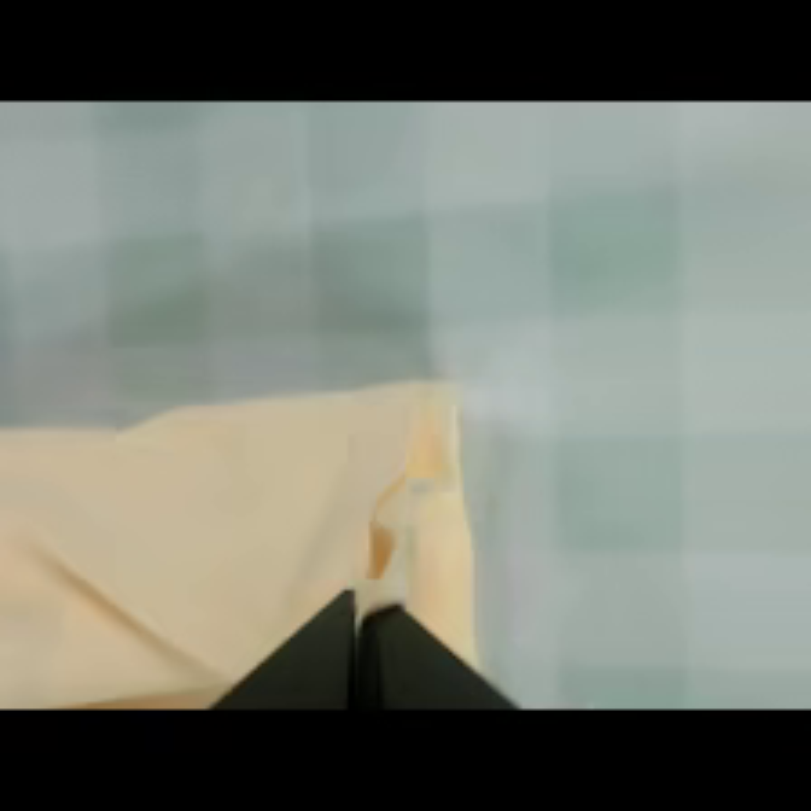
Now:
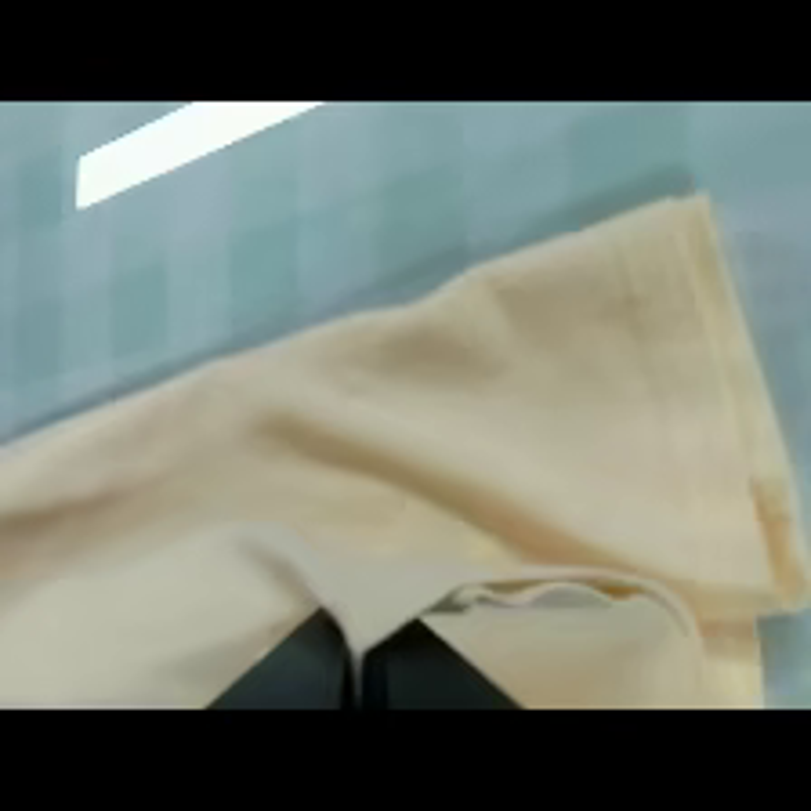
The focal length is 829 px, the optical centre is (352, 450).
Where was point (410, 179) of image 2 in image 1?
[149, 238]
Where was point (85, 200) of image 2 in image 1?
out of view
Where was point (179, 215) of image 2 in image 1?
out of view
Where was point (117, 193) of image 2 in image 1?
out of view
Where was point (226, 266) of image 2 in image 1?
out of view
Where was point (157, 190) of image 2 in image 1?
out of view
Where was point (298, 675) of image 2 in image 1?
on the gripper
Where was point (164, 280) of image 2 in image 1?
out of view
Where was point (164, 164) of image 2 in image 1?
out of view
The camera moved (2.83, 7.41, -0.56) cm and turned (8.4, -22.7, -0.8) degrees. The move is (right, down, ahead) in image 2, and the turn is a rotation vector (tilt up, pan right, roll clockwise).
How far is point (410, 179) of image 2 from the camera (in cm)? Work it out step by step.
Same point in image 1: (149, 238)
Lens distortion: small
Without the rotation = (149, 238) rotated by (-8.4, 22.7, 0.8) degrees = (486, 367)
Parallax in y = 367 - 179 = 188 px
Pixels from centre = 367 - 450 = -83 px
Depth = (focal length * move down - pixels from centre * move ahead) / parallax = (829 * 7.41 - (-83) * (-0.56)) / 188 = (6142.89 - 46.48) / 188 = 6096.41 / 188 = 32.4 cm
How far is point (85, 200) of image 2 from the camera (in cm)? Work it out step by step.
Same point in image 1: out of view, so can't triangulate
Depth by eye: about 43.9 cm
